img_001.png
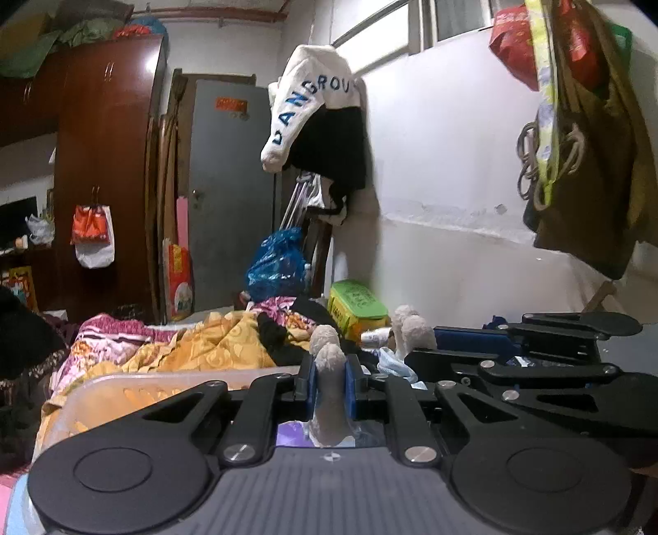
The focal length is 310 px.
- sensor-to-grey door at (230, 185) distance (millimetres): 2310
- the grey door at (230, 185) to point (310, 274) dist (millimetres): 1278
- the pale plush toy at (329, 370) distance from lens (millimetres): 149
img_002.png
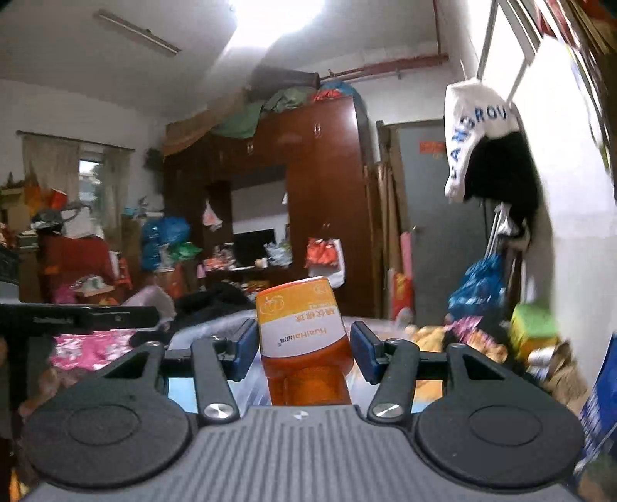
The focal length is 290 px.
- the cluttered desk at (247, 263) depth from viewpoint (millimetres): 3146
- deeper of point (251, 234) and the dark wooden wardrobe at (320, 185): point (251, 234)
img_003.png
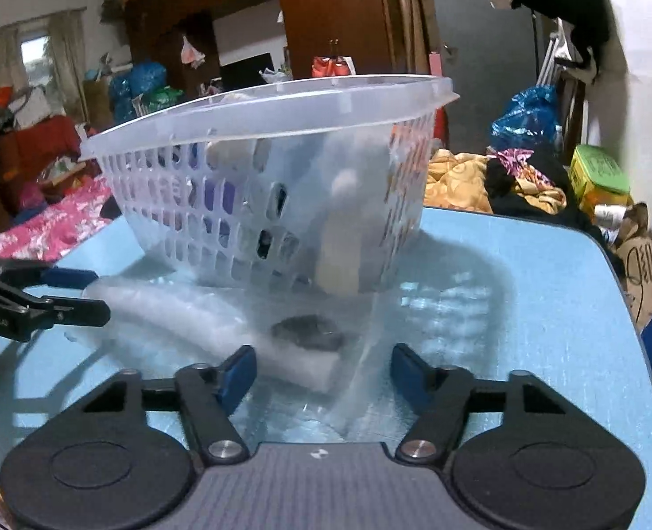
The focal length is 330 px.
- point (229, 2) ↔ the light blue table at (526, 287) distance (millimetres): 3149
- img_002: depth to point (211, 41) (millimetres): 2285
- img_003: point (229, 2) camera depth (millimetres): 2110
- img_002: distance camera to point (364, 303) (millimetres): 2464
